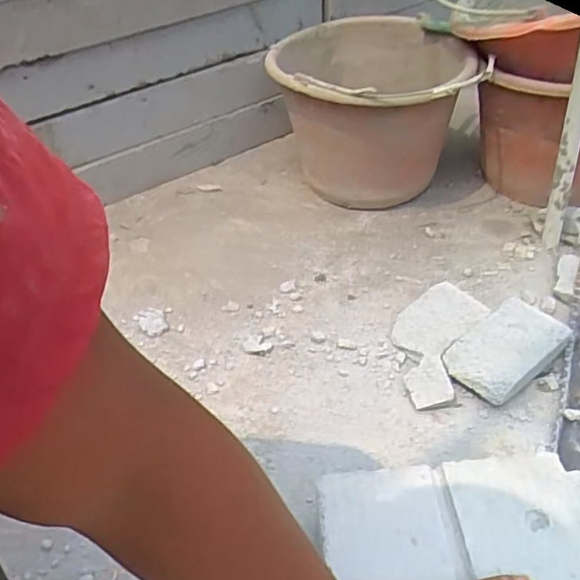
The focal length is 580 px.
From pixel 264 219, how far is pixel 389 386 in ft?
1.184

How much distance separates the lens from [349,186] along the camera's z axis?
84.1cm

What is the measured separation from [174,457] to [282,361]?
16.79 inches

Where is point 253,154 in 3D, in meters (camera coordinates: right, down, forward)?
(-0.065, -0.240, 1.030)

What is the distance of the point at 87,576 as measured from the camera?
1.616 ft

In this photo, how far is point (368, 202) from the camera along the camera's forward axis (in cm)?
85.6

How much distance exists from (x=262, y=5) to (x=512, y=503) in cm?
76.5

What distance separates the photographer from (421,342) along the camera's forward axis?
2.136 ft

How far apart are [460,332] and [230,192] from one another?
1.539 feet

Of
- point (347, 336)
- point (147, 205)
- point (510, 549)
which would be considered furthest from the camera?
point (147, 205)

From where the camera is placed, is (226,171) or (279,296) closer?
(279,296)

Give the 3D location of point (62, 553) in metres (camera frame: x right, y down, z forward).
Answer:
(-0.201, 0.233, 0.510)

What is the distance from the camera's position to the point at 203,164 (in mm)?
1012

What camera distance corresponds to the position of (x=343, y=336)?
0.685m

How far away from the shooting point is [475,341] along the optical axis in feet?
2.038

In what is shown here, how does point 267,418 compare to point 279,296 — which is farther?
point 279,296

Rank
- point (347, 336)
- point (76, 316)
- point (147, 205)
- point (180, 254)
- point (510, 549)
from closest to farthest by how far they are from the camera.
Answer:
point (76, 316) < point (510, 549) < point (347, 336) < point (180, 254) < point (147, 205)

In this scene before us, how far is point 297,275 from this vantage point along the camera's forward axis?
773 mm

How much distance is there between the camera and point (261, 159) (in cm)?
101.6

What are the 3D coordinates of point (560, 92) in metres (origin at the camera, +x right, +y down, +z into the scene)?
(0.311, -0.226, 0.666)

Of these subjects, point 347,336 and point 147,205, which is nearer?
point 347,336

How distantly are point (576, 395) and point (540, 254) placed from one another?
0.766 feet

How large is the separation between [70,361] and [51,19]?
760mm
